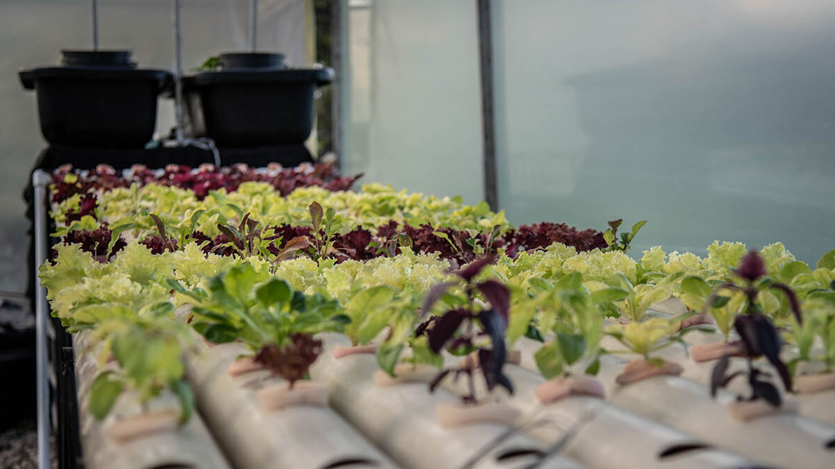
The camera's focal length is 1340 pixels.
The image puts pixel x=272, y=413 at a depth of 44.1 in.
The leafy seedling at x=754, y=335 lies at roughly 43.5 in from the camera.
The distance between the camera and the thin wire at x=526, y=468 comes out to 39.3 in.
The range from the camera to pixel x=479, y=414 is 42.9 in.
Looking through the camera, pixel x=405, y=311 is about 47.9 in away.
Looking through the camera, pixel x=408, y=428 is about 43.9 in away.
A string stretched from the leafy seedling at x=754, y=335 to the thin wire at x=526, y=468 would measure 9.4 in.
